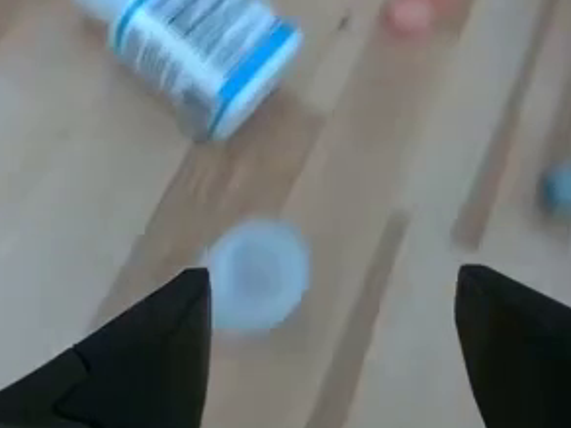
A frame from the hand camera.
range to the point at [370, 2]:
31cm
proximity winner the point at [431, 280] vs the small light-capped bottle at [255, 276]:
the small light-capped bottle at [255, 276]
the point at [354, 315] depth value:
26cm
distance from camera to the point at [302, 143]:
28cm
